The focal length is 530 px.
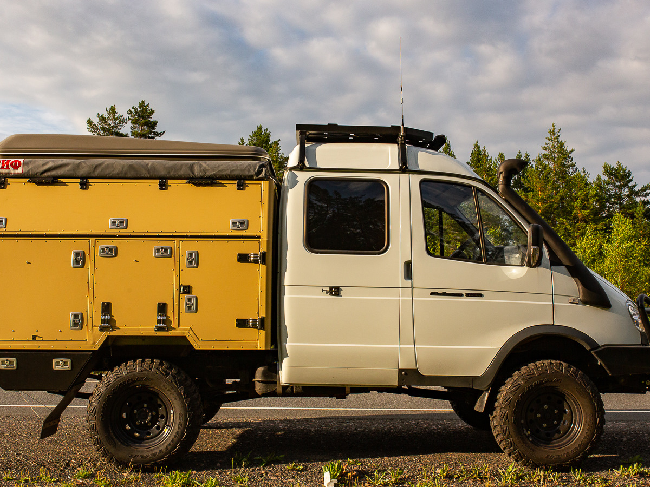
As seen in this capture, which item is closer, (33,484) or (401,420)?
(33,484)

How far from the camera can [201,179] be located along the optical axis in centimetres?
471

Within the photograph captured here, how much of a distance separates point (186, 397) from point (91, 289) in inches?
48.4

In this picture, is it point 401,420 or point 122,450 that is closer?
point 122,450

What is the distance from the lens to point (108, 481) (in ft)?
13.8

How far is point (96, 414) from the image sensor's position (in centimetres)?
453

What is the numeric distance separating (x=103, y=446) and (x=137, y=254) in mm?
1643

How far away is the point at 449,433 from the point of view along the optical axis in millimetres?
6055

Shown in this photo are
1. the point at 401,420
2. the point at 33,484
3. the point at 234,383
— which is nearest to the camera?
the point at 33,484

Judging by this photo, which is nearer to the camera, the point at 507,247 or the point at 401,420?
the point at 507,247

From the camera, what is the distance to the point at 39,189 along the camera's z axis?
4.68m

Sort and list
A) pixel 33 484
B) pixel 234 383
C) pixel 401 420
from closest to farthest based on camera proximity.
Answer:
pixel 33 484
pixel 234 383
pixel 401 420

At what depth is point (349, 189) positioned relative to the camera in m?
4.84

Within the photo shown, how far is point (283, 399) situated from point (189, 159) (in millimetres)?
4935

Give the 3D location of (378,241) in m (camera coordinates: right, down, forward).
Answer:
(0.47, -0.02, 4.71)

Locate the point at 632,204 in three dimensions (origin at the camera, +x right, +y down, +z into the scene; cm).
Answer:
(2745, -350, 4737)

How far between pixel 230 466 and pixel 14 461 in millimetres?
1940

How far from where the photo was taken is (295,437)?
5.77 metres

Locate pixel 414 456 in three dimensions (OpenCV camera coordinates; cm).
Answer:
(84, 200, 501)

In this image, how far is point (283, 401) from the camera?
8.23m

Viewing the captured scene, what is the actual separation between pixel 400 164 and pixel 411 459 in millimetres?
2712

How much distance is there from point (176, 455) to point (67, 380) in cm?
114

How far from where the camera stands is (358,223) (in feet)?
15.6
